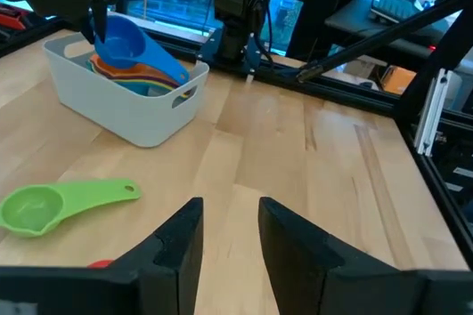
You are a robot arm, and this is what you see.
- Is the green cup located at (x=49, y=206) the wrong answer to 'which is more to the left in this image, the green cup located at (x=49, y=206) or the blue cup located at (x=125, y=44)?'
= no
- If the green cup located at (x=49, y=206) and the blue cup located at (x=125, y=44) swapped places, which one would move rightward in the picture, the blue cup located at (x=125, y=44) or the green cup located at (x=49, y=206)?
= the green cup
